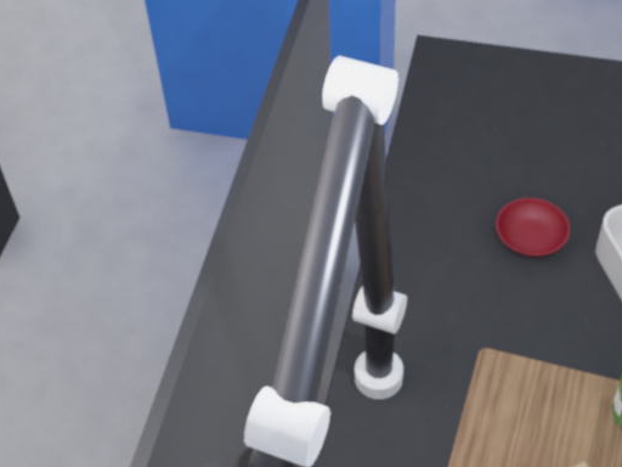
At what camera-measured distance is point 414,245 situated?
173.0 centimetres

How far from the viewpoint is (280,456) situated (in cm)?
92.2

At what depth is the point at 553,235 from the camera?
1.723m

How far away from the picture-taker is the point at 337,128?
1.010m

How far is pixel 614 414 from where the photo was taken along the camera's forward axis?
152.0cm

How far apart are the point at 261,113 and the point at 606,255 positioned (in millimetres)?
572

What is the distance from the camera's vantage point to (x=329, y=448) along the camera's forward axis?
151.8 centimetres

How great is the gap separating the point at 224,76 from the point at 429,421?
4.733 feet

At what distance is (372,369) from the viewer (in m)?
1.527

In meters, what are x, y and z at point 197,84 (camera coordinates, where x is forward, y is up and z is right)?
(2.808, 0.381, -0.290)

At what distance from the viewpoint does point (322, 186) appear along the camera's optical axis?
39.04 inches

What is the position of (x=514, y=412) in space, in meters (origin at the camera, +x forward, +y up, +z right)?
(1.540, -0.252, 0.287)

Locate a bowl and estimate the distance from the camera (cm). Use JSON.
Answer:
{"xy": [532, 226], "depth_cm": 173.8}
